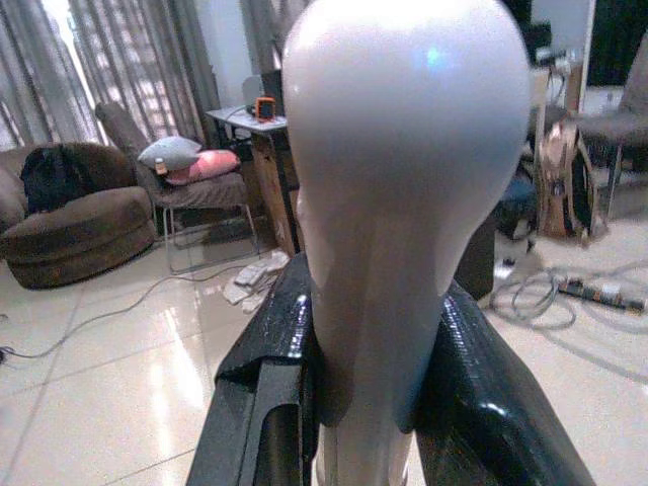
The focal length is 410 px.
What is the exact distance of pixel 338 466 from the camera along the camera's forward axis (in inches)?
3.20

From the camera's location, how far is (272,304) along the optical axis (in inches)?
2.86

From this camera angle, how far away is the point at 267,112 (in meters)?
1.40

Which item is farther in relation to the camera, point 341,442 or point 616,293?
point 616,293

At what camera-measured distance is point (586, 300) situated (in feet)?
4.15

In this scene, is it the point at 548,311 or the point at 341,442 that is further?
the point at 548,311

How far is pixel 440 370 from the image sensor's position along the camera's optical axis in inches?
2.56

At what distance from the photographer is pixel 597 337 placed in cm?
112.0

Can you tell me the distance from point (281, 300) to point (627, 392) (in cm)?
117.9

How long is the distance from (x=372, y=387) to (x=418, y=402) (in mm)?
12

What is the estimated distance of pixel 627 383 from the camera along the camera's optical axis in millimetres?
980

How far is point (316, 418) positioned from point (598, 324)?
4.451ft

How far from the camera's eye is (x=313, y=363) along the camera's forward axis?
0.210ft

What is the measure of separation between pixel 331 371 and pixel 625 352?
1.28m

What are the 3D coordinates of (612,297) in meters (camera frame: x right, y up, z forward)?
(0.853, -0.164, 1.240)

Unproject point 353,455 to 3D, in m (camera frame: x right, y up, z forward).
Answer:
(0.005, -0.040, 0.078)

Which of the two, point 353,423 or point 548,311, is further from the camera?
point 548,311
